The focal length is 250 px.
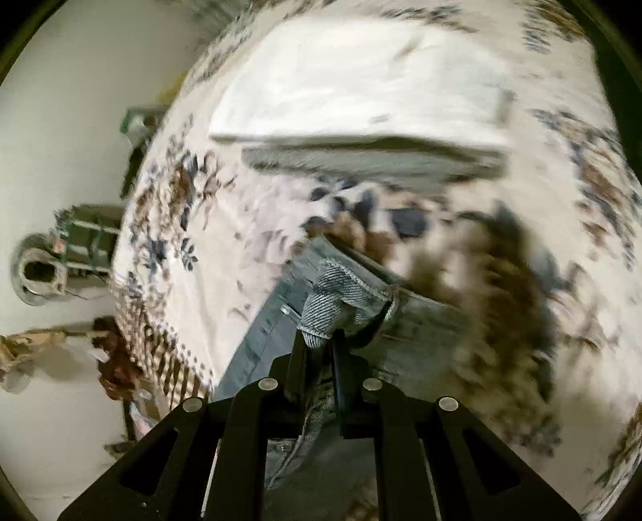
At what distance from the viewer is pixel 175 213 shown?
43.5 cm

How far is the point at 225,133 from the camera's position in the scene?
0.706 feet

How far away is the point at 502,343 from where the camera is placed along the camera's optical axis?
0.19 meters

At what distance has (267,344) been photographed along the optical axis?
0.30 metres

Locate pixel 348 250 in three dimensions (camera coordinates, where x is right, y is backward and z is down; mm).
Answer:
(33, -267, -25)

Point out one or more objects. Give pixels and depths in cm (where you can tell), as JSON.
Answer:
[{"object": "white pillow", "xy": [361, 92], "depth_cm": 16.6}, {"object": "pants", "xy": [341, 289]}, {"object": "green rack", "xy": [84, 245]}]

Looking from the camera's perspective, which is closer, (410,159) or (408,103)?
(408,103)

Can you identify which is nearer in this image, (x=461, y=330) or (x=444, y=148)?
(x=444, y=148)

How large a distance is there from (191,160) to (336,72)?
1.247ft

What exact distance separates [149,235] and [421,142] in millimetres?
585

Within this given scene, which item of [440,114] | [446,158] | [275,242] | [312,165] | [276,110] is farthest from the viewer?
[275,242]

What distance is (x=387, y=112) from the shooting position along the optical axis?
0.16 metres

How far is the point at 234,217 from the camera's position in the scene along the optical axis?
35.0 centimetres

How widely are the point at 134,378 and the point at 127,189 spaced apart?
4.228 feet

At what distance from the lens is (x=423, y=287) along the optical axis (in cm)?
23.1

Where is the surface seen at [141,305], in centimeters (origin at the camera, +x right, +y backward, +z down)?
(-42.3, -48.2, 7.8)

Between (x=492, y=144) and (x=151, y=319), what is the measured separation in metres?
0.62

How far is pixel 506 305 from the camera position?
7.47 inches
